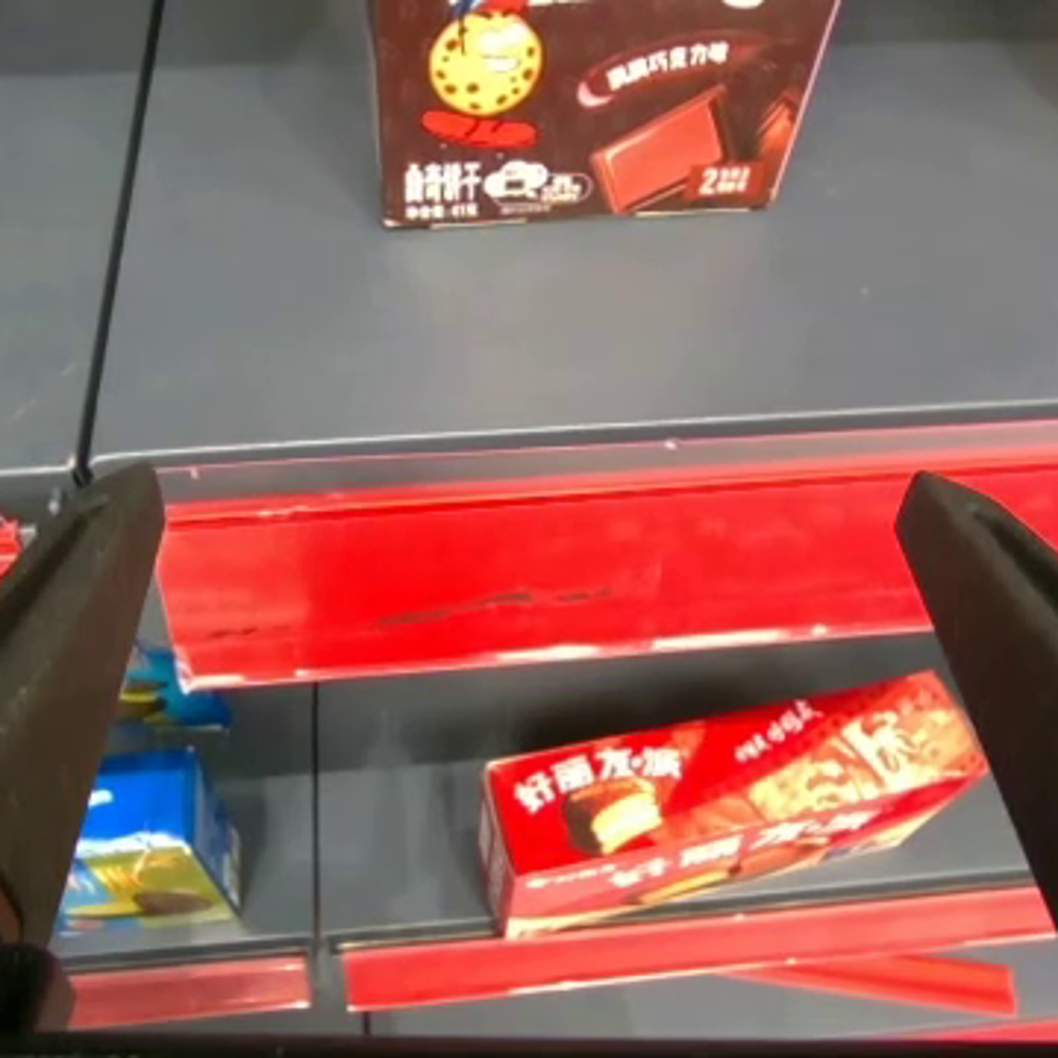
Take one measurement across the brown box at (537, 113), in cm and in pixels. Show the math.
True size ≈ 8.7 cm
Edges: (380, 113), (800, 113)
Size in pixels = 800 − 380 = 420 px
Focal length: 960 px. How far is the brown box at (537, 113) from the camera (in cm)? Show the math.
Depth = focal length × true size ÷ size in pixels = 960 × 8.7 ÷ 420 = 19.9 cm
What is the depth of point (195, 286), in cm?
20.2
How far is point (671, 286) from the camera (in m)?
0.20
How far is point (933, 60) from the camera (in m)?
0.25
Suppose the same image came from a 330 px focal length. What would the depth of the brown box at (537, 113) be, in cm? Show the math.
Depth = focal length × true size ÷ size in pixels = 330 × 8.7 ÷ 420 = 6.8 cm
